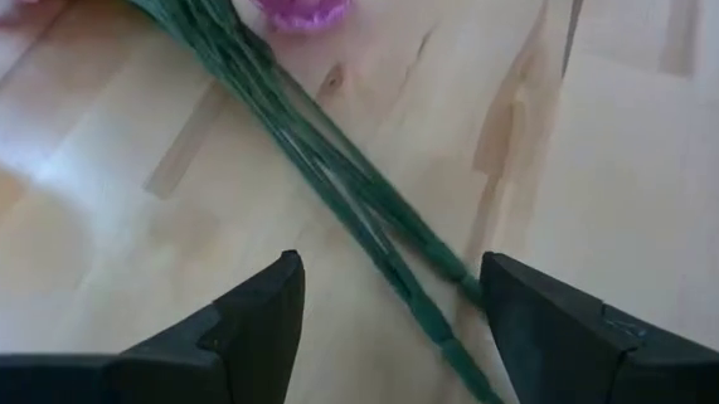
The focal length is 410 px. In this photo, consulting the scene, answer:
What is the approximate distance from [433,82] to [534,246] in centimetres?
7.0

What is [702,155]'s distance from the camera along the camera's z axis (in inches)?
5.25

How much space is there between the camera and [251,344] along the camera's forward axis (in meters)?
0.068

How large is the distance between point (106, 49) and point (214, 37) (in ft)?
0.195

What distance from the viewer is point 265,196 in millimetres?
140

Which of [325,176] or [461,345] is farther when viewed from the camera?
[325,176]

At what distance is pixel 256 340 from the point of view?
0.070m

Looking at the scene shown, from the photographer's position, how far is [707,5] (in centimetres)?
15.9

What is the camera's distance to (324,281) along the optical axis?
12.6cm

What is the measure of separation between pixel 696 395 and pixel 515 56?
137mm

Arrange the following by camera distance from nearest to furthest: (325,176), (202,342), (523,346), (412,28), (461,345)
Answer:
(202,342), (523,346), (461,345), (325,176), (412,28)

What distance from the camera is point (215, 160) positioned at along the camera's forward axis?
0.148m

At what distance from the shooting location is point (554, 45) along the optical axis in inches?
6.17

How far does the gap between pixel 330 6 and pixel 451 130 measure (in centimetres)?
7.2

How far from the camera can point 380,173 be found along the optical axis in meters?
0.140

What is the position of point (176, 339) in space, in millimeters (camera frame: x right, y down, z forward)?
(-28, 21, 62)

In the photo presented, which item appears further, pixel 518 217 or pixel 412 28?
pixel 412 28

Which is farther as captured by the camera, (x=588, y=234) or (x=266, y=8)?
(x=266, y=8)

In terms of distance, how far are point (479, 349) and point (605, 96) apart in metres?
0.101

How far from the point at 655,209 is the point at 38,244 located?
0.673 ft

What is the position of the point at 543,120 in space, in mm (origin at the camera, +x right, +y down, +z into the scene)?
(65, -29, 144)

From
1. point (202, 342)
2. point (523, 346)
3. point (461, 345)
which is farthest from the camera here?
point (461, 345)

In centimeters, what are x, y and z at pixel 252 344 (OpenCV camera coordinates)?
(-1.8, 2.4, 6.8)
